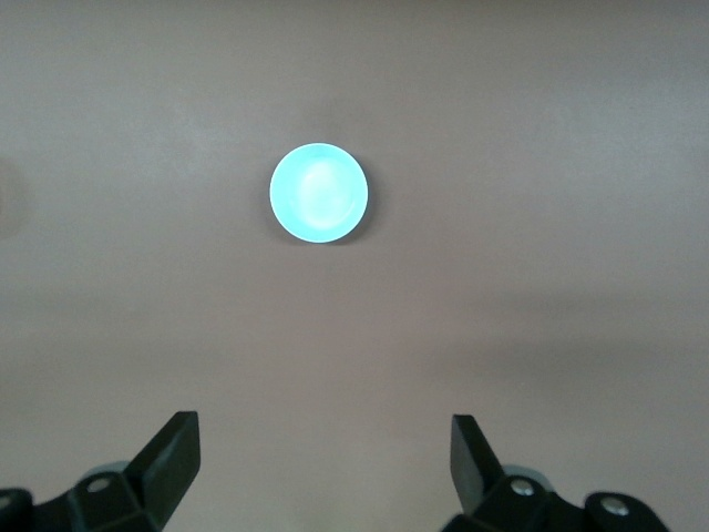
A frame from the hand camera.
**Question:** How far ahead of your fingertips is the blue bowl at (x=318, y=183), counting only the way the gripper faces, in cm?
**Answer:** 40.9 centimetres

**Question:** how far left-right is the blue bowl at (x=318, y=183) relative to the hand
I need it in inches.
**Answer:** left by 1.4 inches

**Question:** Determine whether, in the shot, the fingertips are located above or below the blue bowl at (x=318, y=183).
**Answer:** below

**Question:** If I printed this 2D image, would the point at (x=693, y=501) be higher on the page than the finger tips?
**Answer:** no

